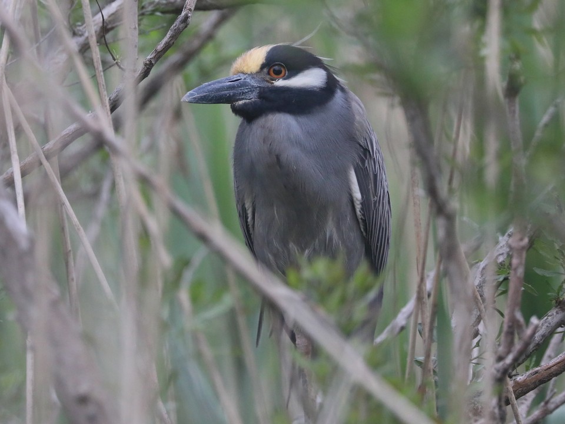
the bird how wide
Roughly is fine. about 5 in
